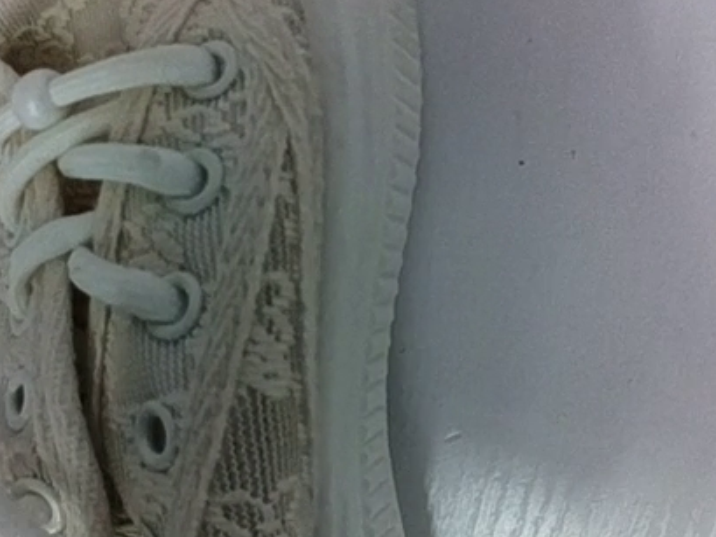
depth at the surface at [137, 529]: 7.1 centimeters
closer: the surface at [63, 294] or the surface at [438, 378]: The surface at [63, 294]
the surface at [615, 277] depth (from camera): 11.1 centimeters
